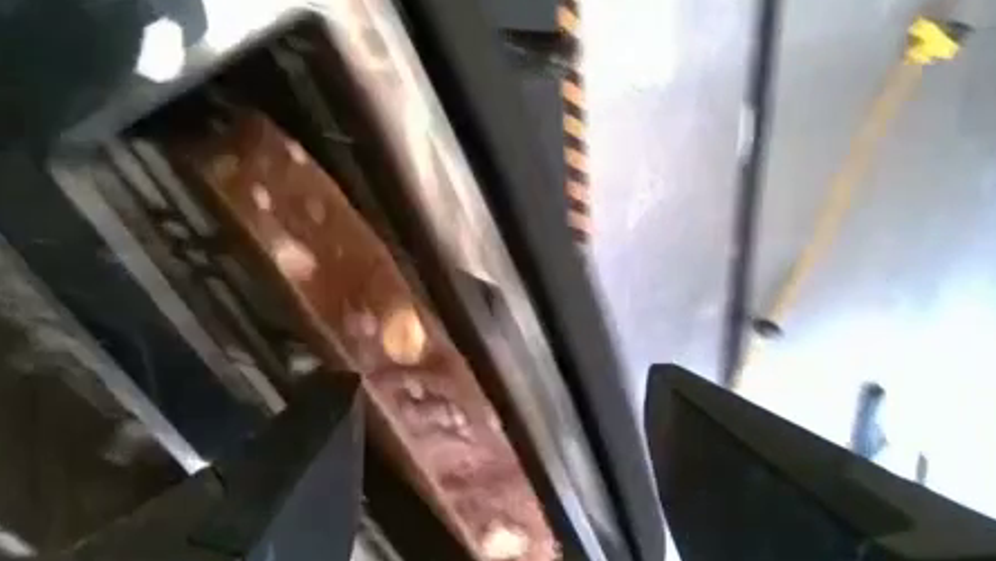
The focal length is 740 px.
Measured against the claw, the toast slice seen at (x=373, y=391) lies left.
